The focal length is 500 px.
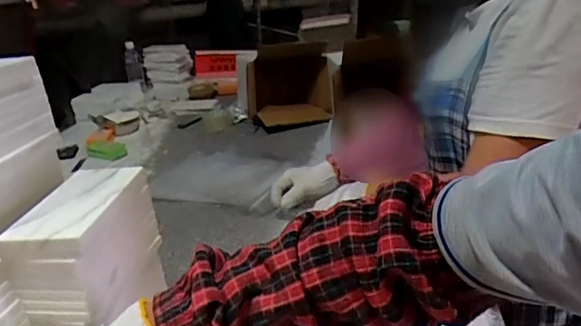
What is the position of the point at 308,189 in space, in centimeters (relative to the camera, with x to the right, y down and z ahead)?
(3.7, 5.4, 100.6)

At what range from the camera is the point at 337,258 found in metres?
0.365

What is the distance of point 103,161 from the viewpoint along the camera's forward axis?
1.428m

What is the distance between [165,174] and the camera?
1.256m

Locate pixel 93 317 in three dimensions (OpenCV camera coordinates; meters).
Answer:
(-0.172, 0.135, 0.441)

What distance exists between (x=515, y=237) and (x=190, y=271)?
22.9cm

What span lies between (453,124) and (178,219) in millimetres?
569

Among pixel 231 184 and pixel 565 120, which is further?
pixel 231 184

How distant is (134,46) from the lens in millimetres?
2404

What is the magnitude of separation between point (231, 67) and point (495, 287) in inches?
84.62

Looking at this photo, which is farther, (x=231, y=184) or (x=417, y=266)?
(x=231, y=184)

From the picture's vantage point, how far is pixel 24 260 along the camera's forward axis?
426mm

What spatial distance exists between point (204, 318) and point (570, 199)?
24.8 centimetres

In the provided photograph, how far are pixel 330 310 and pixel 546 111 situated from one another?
38.5 centimetres

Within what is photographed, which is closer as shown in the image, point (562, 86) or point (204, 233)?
point (562, 86)

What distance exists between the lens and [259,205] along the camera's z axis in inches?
38.36

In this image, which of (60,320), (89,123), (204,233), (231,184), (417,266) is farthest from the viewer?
(89,123)

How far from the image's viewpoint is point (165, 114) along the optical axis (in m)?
1.853

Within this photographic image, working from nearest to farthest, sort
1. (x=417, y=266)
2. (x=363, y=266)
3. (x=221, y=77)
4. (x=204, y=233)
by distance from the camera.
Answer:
(x=417, y=266) < (x=363, y=266) < (x=204, y=233) < (x=221, y=77)

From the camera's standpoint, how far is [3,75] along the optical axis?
51.7 centimetres

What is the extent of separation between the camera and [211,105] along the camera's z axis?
6.292ft

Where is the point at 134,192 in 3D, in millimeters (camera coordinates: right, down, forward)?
(-165, 31, 533)

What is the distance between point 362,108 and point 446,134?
69.9 centimetres
